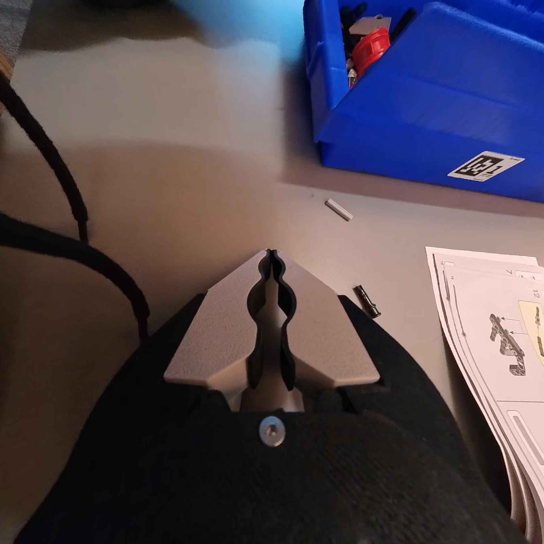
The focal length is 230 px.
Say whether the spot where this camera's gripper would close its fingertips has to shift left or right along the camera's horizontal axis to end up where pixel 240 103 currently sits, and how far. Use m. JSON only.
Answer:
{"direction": "left", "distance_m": 0.026}

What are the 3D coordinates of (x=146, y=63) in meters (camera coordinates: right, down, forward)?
(-0.096, -0.159, 0.175)

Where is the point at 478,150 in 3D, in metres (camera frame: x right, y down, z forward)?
(0.150, -0.088, 0.165)

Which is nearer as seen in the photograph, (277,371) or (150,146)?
(277,371)

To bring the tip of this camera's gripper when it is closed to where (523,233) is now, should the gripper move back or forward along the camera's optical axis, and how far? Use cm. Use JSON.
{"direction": "forward", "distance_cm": 7.0}

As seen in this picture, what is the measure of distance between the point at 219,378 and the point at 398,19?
1.216 ft

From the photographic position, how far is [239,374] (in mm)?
69

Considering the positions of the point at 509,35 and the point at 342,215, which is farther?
the point at 342,215

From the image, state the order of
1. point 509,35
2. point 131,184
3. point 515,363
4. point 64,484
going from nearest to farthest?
1. point 64,484
2. point 509,35
3. point 131,184
4. point 515,363

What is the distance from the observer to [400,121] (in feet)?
0.468

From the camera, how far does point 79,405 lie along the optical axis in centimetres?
11.1

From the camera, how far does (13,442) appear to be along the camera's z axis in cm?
10.2

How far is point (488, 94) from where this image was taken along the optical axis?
0.406 ft

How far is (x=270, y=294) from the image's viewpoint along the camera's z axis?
14.8 cm

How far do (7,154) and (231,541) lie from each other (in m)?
0.211

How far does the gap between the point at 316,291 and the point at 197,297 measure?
0.162ft

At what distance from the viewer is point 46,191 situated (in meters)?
0.134

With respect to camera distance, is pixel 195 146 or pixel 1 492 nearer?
pixel 1 492

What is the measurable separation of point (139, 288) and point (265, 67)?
216mm

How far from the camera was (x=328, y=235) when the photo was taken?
0.171 m

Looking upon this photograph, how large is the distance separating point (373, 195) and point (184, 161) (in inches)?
5.93

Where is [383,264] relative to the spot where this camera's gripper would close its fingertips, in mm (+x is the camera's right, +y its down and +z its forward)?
(86, 9, 23)

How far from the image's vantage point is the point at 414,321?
168 millimetres

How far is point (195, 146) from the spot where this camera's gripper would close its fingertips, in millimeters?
95

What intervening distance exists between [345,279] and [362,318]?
3.30 inches

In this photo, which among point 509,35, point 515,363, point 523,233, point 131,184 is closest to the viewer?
point 509,35

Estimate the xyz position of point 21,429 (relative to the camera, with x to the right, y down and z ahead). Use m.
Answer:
(-0.114, 0.072, 0.104)
